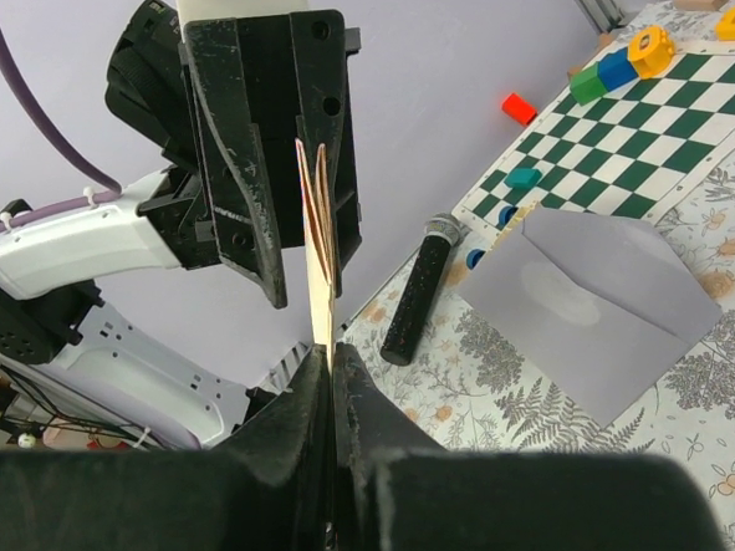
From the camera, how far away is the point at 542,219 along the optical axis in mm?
581

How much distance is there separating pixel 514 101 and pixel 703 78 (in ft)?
0.97

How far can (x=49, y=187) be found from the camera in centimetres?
73.8

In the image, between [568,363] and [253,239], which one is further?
[568,363]

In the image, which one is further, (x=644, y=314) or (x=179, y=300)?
(x=179, y=300)

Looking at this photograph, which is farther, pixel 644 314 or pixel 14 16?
pixel 14 16

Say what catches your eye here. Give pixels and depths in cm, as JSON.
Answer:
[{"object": "envelope", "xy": [600, 300], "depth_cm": 49.5}]

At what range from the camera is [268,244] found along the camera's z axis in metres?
0.19

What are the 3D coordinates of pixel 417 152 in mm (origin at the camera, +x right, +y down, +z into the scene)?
(79, -199, 881)

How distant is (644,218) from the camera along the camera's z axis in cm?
55.2

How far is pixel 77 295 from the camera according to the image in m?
0.49

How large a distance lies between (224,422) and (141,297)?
0.36 metres

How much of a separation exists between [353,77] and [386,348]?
41.3 centimetres

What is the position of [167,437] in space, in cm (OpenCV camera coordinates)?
(-35.4, 28.5, 92.0)

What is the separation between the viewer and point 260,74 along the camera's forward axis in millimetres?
222

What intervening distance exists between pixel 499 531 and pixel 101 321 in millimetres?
547

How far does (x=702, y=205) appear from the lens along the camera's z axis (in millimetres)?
512

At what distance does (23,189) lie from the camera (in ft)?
2.39
